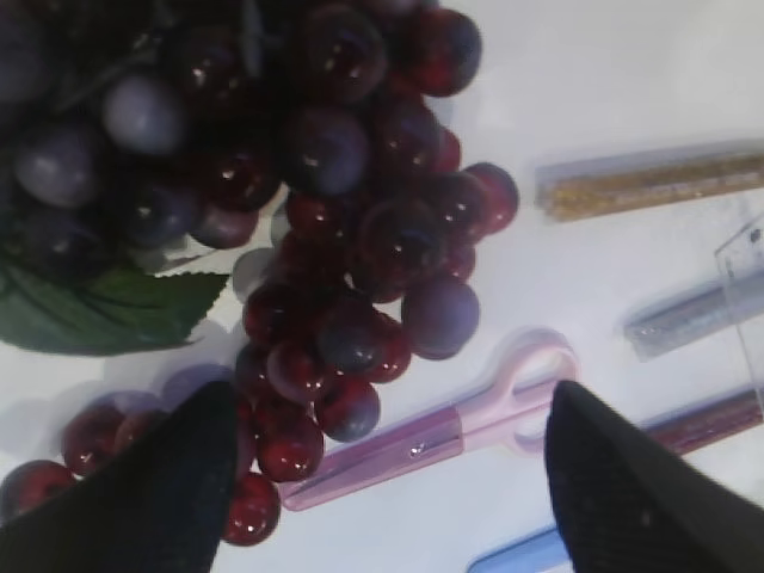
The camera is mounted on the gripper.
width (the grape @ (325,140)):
16 mm
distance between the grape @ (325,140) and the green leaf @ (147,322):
65 mm
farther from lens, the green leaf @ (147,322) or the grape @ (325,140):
the green leaf
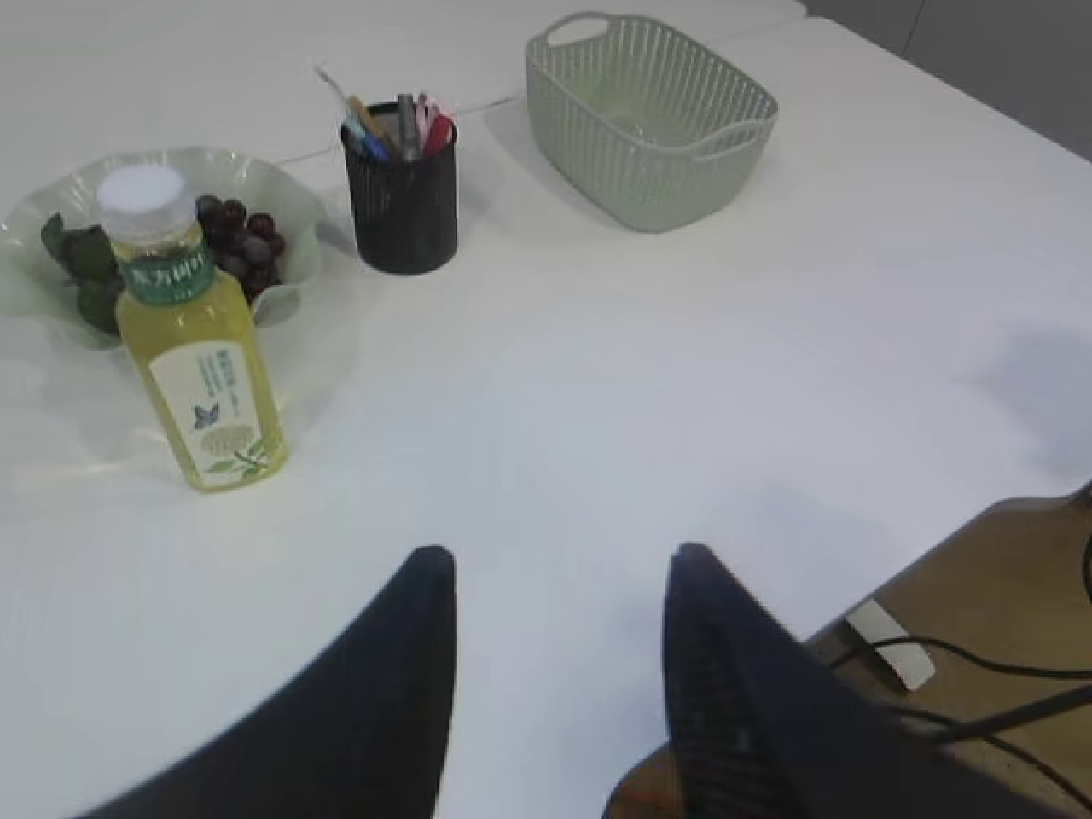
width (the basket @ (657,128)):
223 mm
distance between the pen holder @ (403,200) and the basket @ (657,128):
319 mm
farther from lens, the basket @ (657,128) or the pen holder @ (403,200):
the basket
